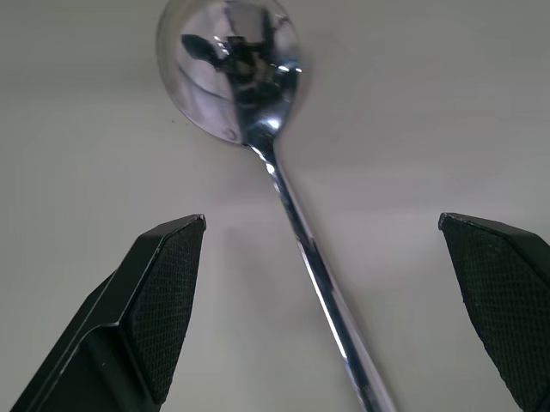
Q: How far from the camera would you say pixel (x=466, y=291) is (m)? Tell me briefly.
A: 0.089 m from the camera.
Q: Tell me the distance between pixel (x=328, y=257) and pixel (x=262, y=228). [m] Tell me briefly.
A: Somewhere around 0.024 m.
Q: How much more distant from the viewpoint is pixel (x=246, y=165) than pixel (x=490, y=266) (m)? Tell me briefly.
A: by 0.038 m
